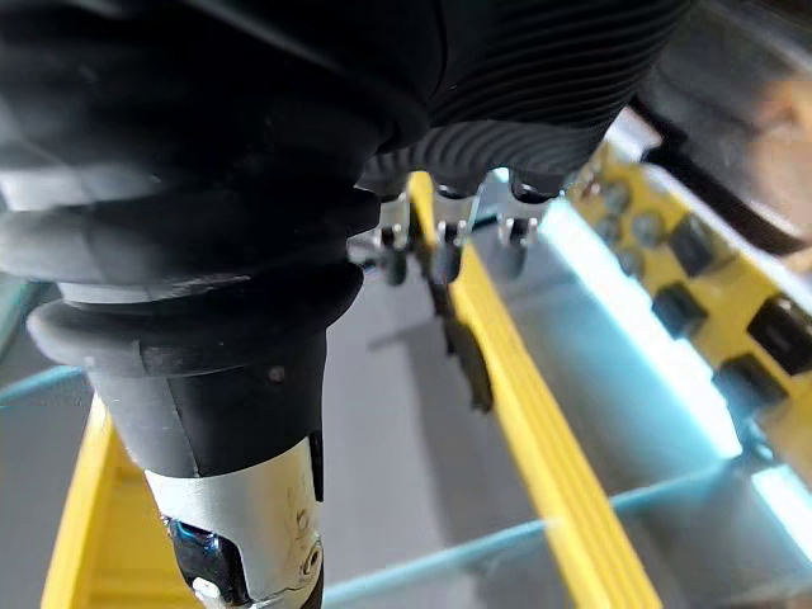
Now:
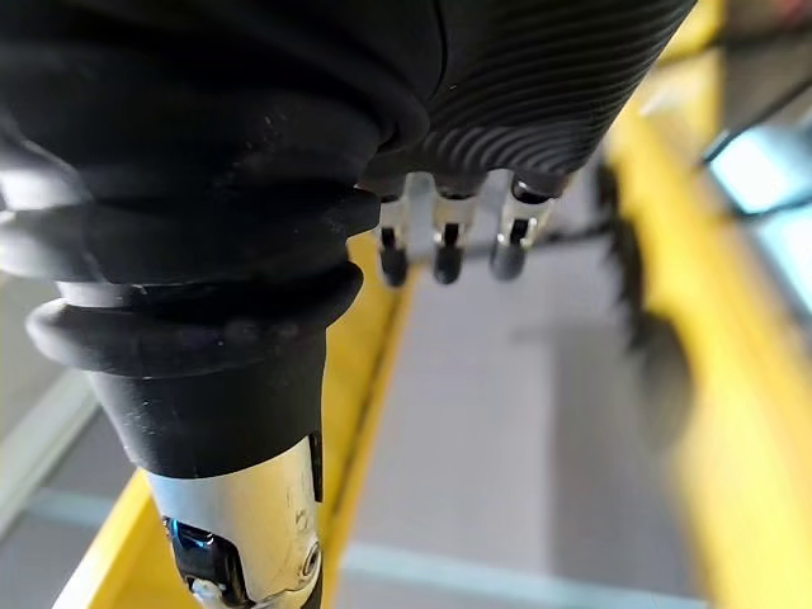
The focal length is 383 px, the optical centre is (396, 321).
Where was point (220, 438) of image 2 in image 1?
on the gripper
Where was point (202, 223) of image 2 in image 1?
on the gripper
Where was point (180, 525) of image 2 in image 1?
on the gripper
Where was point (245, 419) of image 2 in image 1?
on the gripper
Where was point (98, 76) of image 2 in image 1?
on the gripper
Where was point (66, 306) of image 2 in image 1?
on the gripper
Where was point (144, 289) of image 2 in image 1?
on the gripper
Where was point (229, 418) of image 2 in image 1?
on the gripper
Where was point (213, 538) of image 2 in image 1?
on the gripper
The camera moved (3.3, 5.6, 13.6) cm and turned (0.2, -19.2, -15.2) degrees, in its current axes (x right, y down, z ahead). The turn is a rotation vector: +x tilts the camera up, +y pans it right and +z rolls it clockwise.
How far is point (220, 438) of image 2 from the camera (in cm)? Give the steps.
In image 1: it moves with the camera, so can't triangulate
Depth by eye ~ 6.2 cm
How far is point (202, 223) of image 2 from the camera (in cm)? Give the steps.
In image 1: it moves with the camera, so can't triangulate
Depth by eye ~ 4.8 cm
